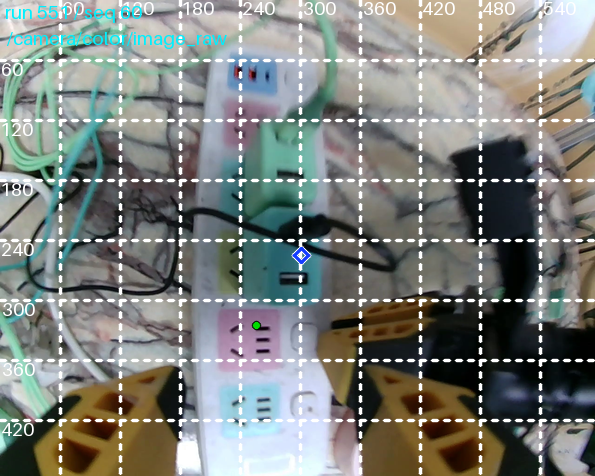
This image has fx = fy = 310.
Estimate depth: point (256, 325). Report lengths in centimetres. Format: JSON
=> {"answer_cm": 16.0}
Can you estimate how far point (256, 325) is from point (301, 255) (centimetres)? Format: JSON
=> {"answer_cm": 5.5}
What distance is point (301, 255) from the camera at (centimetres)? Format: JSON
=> {"answer_cm": 12.7}
